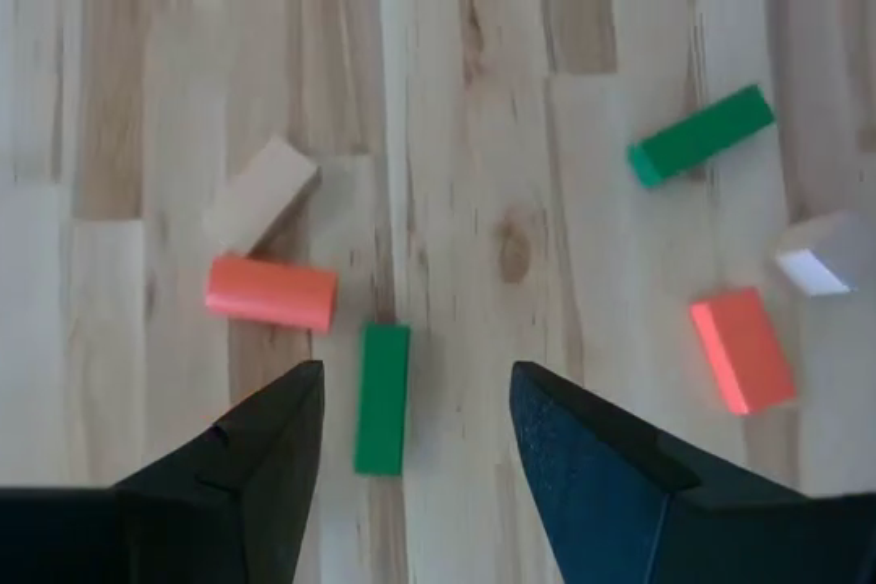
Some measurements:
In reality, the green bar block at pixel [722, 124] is 2 centimetres wide.
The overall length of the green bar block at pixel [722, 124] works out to 8 centimetres.
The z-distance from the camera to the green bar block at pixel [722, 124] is 27 centimetres.
